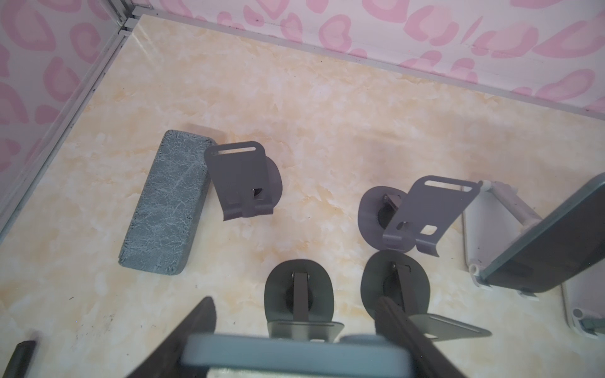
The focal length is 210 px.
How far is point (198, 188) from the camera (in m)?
0.255
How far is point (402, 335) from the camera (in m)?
0.073
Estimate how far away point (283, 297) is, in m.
0.249
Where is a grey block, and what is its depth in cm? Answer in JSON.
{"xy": [158, 240], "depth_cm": 23.6}
